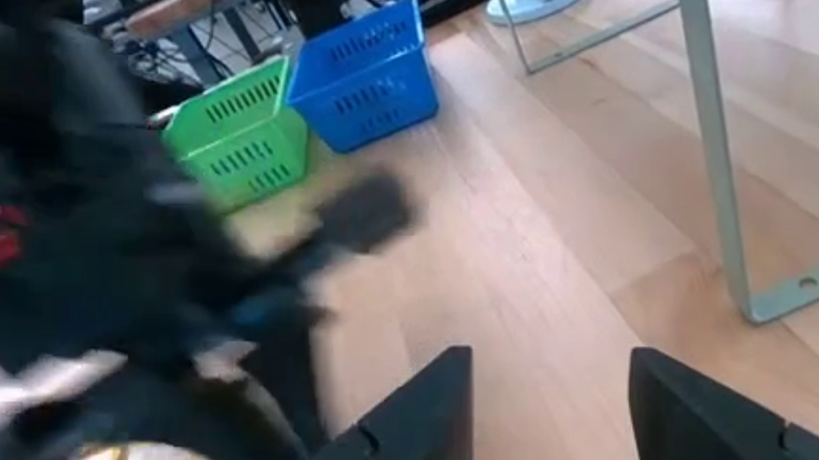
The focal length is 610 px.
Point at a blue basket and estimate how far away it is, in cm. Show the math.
Pixel: (360, 93)
Endpoints: (296, 109), (425, 55)
Size in pixels = √((425 − 296)² + (109 − 55)²) = 140 px
Actual size ≈ 10.2 cm
Distance = focal length × actual size ÷ size in pixels = 610 × 10.2 ÷ 140 = 44.4 cm
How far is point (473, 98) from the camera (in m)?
0.481
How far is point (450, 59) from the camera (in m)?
0.562
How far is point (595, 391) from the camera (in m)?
0.237
